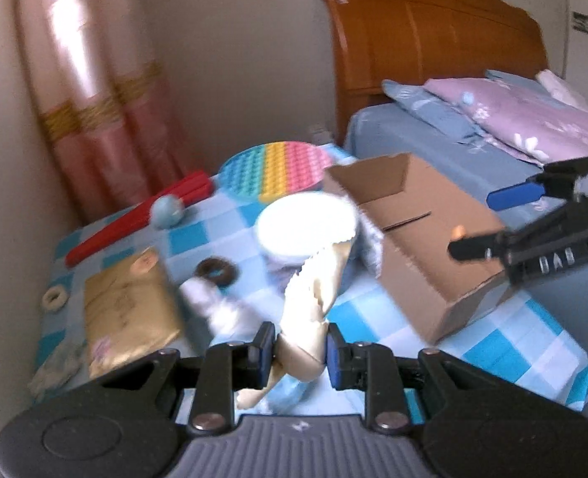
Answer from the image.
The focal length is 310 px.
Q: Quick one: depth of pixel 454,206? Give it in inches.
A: The scene depth at pixel 454,206 is 13.1in.
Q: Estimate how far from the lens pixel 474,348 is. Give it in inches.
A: The distance between the lens and pixel 474,348 is 9.4in.
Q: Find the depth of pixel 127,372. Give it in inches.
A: The depth of pixel 127,372 is 3.0in.
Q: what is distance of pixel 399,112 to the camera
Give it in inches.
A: From the lens, pixel 399,112 is about 40.5in away.
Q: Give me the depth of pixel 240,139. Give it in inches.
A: Pixel 240,139 is at a depth of 46.4in.
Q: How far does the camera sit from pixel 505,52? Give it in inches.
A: The distance from the camera to pixel 505,52 is 46.2in.
